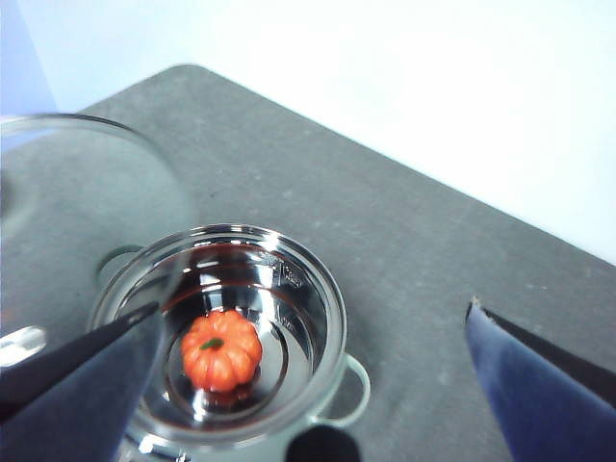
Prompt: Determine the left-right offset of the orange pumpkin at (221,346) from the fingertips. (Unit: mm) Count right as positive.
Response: -91

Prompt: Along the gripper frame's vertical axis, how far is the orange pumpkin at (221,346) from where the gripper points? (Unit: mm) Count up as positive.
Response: -186

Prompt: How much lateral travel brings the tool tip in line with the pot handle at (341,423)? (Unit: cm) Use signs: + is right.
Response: +2.2

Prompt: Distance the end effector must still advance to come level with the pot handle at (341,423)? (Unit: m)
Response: 0.172

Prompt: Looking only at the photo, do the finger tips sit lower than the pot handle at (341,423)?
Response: no

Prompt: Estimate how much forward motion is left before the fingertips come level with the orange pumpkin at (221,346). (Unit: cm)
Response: 23.8

